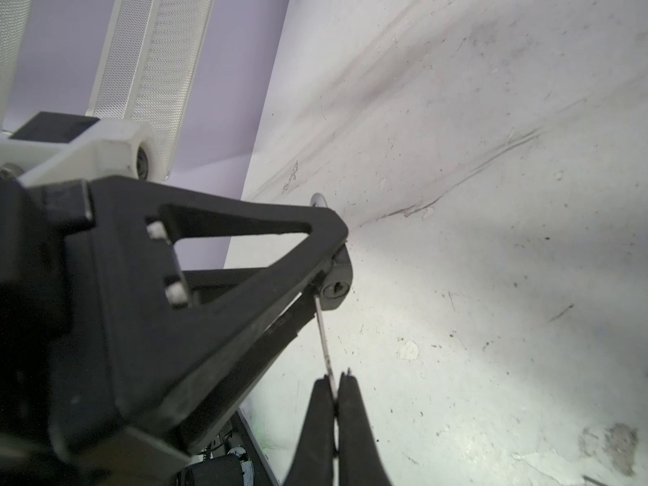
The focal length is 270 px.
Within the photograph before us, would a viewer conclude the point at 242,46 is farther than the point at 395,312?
Yes

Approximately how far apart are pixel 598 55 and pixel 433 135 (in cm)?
9.4

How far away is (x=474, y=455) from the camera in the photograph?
151mm

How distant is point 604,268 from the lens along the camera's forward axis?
12.2 centimetres

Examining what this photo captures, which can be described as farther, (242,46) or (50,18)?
(242,46)

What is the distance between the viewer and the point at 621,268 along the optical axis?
118 millimetres

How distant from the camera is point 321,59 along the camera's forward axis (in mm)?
367

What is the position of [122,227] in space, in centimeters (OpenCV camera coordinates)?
(-5.2, -0.4, 7.2)

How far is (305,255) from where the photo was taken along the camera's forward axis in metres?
0.09

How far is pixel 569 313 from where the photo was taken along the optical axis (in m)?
0.13

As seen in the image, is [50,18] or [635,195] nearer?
[635,195]

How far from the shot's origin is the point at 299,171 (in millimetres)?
360

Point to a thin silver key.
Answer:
(323, 336)

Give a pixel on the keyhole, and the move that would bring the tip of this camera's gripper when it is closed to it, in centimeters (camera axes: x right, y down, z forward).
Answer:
[335,289], offset (0.3, -3.0, 2.0)

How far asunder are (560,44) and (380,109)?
5.41 inches

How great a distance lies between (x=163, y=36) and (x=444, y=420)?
452 millimetres

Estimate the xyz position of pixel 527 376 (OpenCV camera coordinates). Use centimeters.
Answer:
(10.4, 6.4, 13.8)

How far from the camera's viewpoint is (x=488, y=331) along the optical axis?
155 mm

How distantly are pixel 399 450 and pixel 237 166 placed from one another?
1.658 feet
